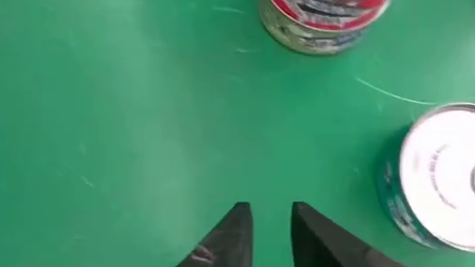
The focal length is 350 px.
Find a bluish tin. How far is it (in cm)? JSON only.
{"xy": [461, 179], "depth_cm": 19.5}
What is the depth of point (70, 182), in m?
0.209
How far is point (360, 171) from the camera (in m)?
0.224
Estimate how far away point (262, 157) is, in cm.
22.1
